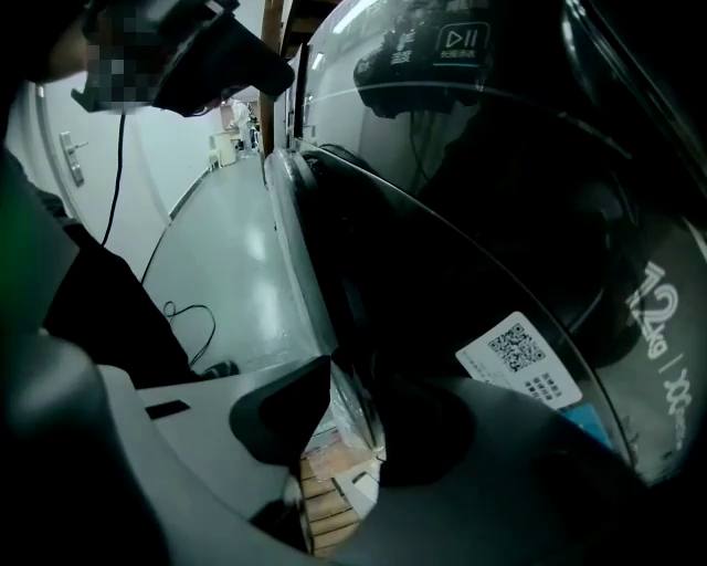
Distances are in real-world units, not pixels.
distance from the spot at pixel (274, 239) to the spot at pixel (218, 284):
457mm
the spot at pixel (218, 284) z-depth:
769mm
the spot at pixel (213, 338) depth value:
585mm
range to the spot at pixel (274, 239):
1042mm
